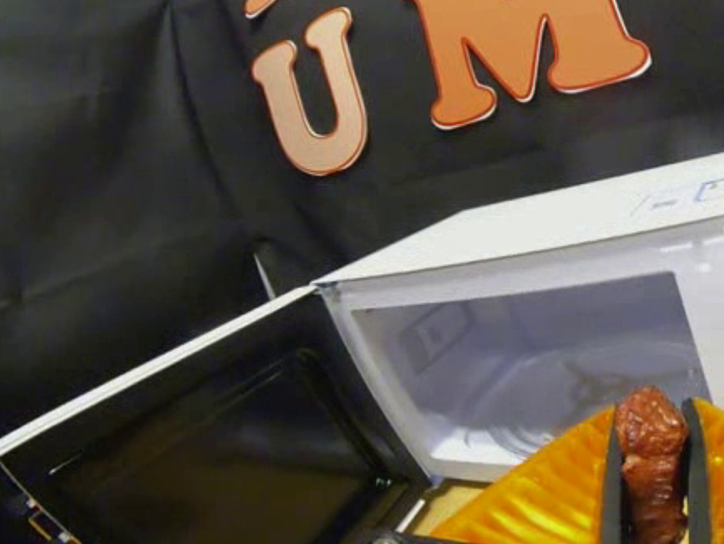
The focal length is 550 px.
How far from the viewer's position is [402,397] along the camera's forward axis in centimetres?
50.4

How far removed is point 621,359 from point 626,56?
17.81 inches

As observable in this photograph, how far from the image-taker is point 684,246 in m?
0.258

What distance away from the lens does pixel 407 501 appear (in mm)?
491

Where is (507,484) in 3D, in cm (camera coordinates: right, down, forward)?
(2.5, 5.3, 10.6)

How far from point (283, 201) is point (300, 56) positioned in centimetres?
33.0

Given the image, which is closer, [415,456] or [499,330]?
[415,456]

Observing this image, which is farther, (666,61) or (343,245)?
(343,245)

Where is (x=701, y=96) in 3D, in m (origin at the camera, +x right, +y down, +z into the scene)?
(0.426, -0.257, 0.540)

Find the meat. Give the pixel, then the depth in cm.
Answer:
(652, 491), 9.8 cm

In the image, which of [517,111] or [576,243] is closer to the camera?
[576,243]

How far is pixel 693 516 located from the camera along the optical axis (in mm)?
78

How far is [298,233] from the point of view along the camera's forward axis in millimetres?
1123

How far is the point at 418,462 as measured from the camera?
51.1 cm

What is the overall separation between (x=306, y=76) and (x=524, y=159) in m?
0.473

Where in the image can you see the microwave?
(644, 307)

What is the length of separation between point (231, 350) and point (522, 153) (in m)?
0.550

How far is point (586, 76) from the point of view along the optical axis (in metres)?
0.632

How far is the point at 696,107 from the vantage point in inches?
21.70
